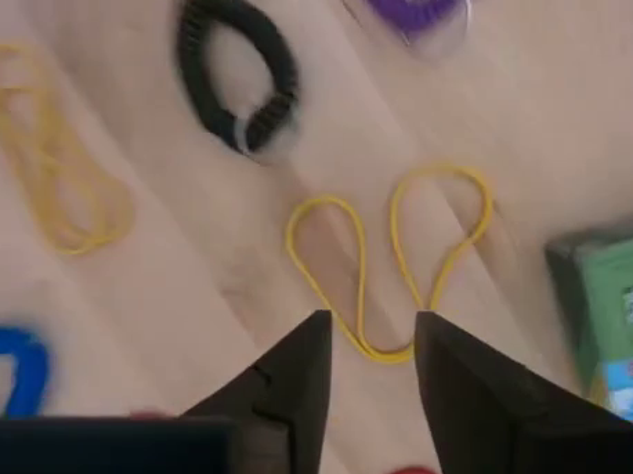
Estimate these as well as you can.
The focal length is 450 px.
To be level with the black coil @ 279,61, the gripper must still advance 6.9 centimetres.
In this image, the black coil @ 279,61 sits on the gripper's left.
